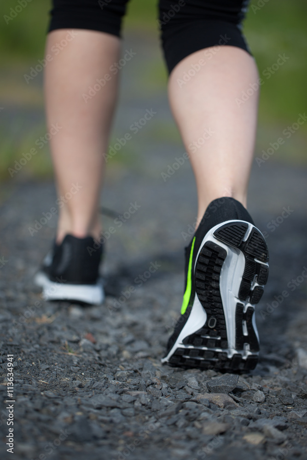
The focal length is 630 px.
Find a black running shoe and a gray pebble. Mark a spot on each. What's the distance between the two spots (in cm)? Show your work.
Black running shoe: pixel (221, 292), depth ≈ 69.9 cm
Gray pebble: pixel (223, 384), depth ≈ 69.9 cm
Difference across the image ≈ 10.2 cm
Depth difference = 69.9 − 69.9 = 0.0 cm
Total distance = √(difference across the image² + depth difference²) = √(10.2² + 0.0²) = 10.2 cm
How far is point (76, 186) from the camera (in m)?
0.893
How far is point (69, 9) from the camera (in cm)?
83.7
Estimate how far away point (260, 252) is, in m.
0.692
